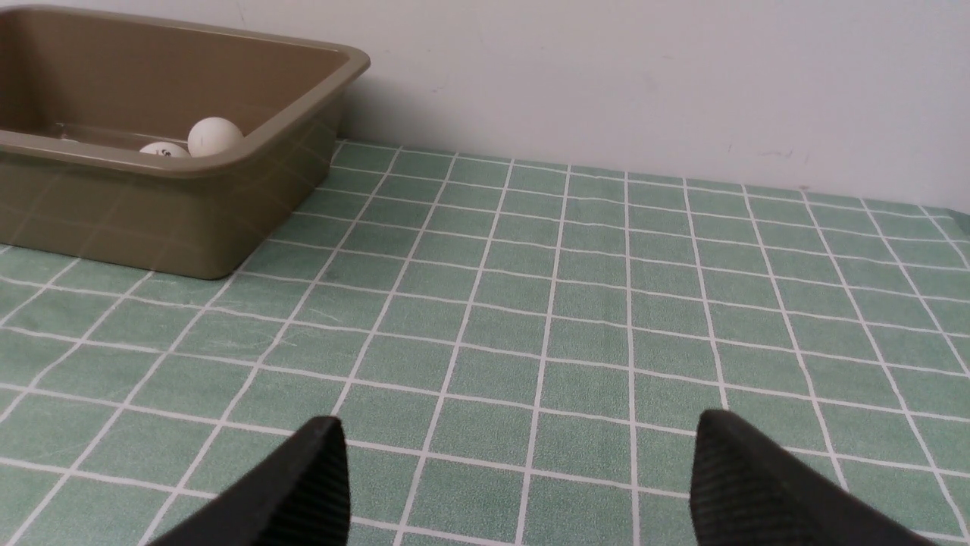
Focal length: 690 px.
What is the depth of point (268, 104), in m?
0.54
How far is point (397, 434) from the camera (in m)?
0.33
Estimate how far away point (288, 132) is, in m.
0.39
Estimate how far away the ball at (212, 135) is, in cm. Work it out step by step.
True size ≈ 3.7 cm
Opposite edges: (188, 144), (238, 127)
Apparent size = sqrt((238 - 188)^2 + (144 - 127)^2) = 53 px
Depth = focal length * true size / apparent size = 690 * 3.7 / 53 = 48.2 cm
